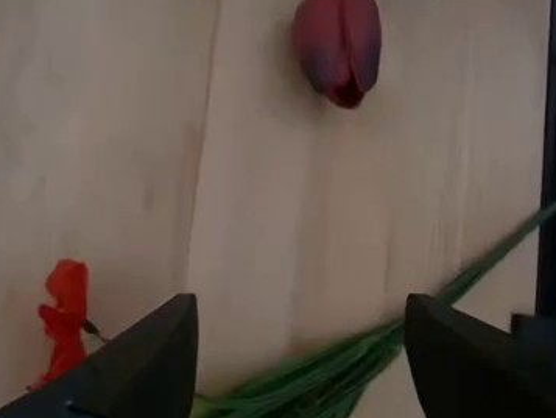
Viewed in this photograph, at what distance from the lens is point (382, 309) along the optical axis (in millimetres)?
230

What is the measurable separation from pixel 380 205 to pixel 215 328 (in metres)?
0.096

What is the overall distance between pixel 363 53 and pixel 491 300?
0.146 metres

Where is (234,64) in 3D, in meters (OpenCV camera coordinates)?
(-0.018, -0.058, 0.206)

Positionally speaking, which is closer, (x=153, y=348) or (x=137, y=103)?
(x=153, y=348)

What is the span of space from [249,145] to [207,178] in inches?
0.91

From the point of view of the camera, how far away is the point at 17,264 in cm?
16.2

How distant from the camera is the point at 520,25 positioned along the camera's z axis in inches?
11.51

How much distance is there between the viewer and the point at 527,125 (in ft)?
0.944

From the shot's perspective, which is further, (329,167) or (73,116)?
(329,167)

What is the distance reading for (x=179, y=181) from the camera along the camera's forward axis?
7.50 inches

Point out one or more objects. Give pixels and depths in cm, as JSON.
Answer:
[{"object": "red cluster flower", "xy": [64, 317], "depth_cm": 16.5}]

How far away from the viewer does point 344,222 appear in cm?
22.4

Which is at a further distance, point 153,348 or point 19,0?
point 19,0

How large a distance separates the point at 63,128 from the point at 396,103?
0.493 feet

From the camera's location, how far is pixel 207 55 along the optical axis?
200 millimetres

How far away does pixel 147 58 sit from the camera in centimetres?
18.9

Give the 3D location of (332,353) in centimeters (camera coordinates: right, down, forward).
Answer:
(2.2, 5.9, 20.6)
